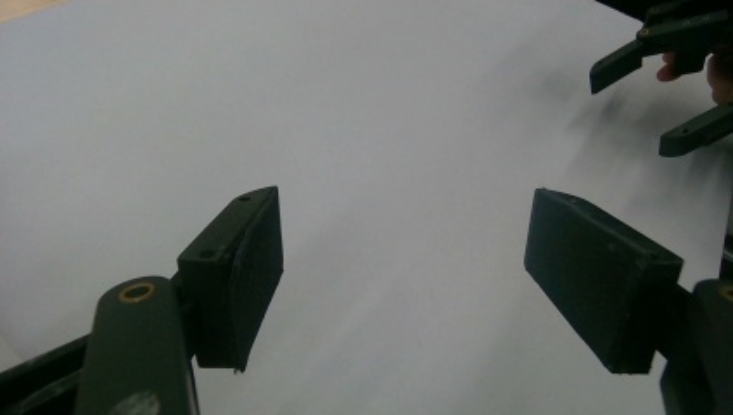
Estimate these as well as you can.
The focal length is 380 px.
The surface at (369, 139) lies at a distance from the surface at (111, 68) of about 190 mm.
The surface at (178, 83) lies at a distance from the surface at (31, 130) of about 90 mm.
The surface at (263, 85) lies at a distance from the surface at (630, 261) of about 262 mm.
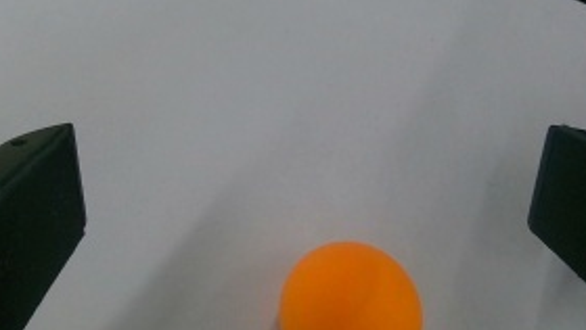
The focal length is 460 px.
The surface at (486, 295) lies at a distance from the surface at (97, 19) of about 196 mm.
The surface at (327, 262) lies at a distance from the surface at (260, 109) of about 85 mm.
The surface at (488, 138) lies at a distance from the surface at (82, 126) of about 175 mm.
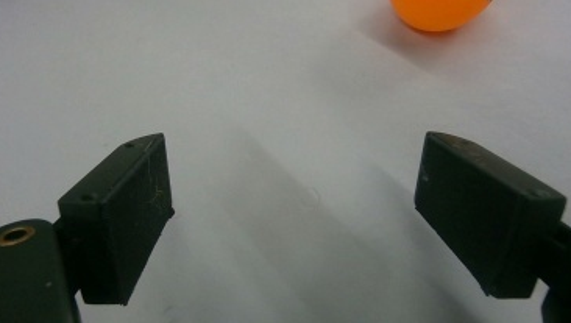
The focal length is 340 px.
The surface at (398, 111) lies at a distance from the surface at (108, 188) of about 103 mm.
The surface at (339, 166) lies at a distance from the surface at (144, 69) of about 106 mm.
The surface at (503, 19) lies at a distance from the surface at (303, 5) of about 84 mm.
